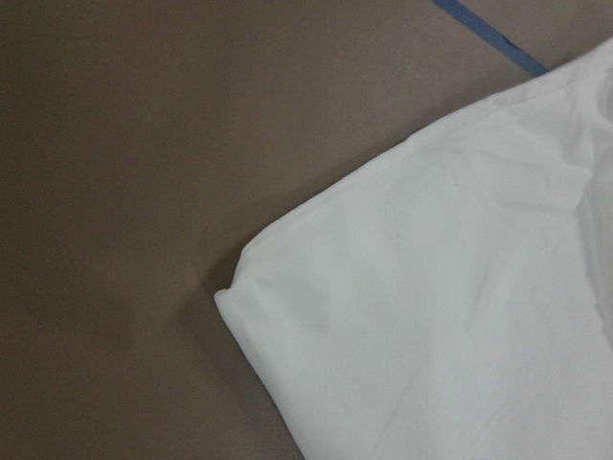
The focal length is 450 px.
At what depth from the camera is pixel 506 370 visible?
0.857 ft

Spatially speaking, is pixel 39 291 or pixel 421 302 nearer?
pixel 39 291

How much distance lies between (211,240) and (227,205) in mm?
18

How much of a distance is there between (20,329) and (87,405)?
0.04 m

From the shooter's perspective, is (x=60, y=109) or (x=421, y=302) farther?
(x=421, y=302)

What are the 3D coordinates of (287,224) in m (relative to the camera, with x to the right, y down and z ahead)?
(-0.009, -0.004, 0.212)

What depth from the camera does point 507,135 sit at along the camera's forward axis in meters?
0.26

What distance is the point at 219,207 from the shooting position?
20.5cm

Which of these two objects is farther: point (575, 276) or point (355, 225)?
point (575, 276)

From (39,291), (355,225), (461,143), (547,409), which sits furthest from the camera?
(547,409)

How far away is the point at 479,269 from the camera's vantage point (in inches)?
9.95

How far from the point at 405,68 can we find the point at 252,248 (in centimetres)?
12.4

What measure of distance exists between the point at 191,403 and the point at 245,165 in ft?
0.37

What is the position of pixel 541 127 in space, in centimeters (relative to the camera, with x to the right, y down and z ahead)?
(14.1, -6.3, 26.8)

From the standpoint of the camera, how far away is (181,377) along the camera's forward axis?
20.0 cm

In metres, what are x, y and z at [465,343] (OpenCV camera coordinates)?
(0.089, 0.062, 0.249)

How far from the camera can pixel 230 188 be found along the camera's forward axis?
8.14 inches

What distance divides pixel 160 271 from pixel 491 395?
0.20 m

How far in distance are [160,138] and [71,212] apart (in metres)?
0.05

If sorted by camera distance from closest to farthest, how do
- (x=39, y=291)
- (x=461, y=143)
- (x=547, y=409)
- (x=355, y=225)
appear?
(x=39, y=291) < (x=355, y=225) < (x=461, y=143) < (x=547, y=409)

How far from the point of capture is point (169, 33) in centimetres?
19.6

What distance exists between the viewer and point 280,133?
0.704 ft

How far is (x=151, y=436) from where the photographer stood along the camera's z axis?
0.20 m
